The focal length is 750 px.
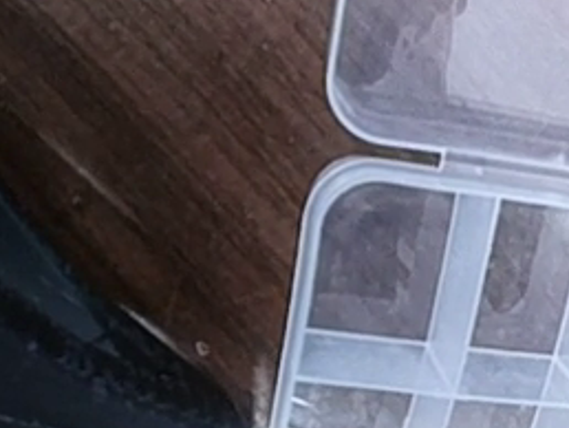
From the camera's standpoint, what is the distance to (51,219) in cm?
12.2

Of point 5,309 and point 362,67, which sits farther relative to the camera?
point 362,67

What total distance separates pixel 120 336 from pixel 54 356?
2.9 centimetres

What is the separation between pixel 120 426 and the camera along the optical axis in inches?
3.42

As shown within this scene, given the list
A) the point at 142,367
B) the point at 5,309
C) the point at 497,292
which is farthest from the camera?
the point at 497,292

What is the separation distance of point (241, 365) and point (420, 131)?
51 millimetres

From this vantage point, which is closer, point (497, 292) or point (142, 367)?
point (142, 367)

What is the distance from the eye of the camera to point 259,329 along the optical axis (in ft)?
0.419

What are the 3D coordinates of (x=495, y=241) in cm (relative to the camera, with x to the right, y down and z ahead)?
(3.6, 0.4, 12.4)

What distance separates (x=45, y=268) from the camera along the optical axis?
107mm

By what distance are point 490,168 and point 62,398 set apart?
2.66 inches

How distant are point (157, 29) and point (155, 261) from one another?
0.038 meters

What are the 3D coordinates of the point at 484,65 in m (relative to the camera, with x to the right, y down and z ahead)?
(0.033, -0.024, 0.118)

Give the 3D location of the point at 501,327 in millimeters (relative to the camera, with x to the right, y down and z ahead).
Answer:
(39, 19, 128)

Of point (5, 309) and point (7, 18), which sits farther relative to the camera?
point (7, 18)

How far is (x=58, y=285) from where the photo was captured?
107mm

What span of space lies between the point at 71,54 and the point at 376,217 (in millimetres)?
56

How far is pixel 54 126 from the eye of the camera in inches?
4.65

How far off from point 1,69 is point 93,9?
0.018 meters

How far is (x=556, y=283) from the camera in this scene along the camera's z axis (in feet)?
0.415

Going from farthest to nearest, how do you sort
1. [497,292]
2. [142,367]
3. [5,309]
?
[497,292] → [142,367] → [5,309]

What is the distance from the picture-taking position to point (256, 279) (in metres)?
0.126

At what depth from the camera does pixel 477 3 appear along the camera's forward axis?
11.6 cm
